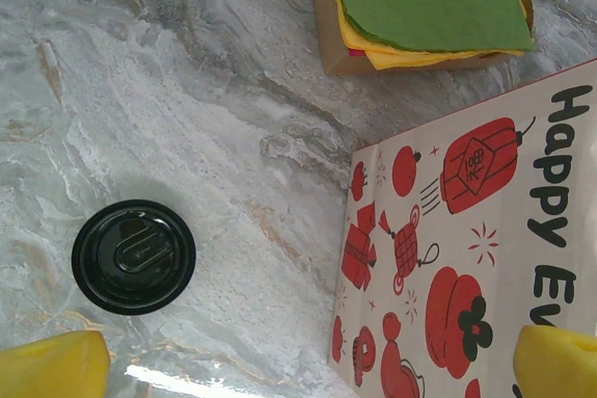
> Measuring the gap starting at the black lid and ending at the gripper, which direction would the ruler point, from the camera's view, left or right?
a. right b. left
a
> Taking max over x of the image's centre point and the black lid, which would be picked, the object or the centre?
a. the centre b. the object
a
